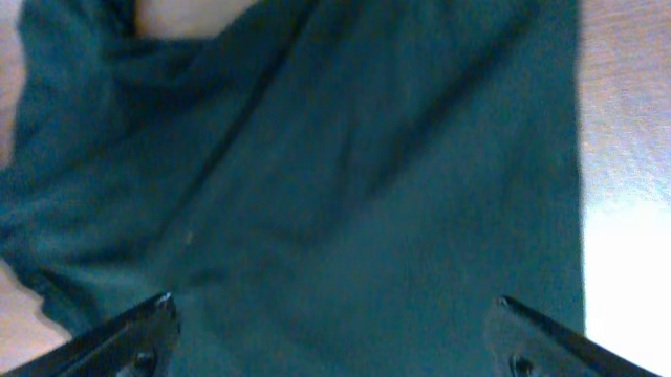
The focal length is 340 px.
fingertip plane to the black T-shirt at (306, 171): 171 millimetres.
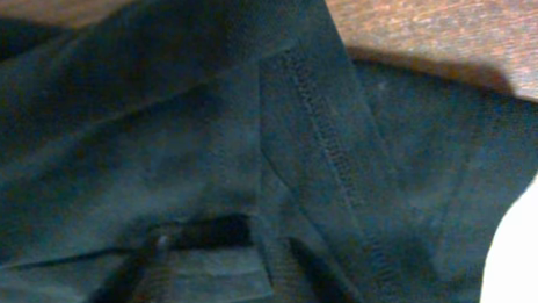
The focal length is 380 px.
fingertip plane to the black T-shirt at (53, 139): 62 millimetres.
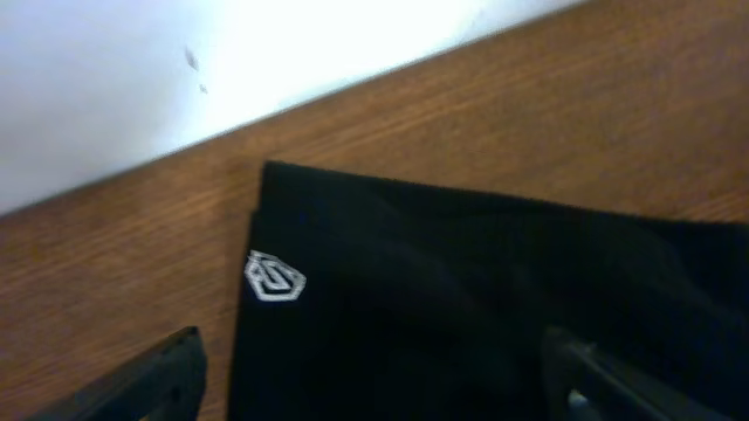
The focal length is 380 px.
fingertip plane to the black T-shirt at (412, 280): 23 millimetres.
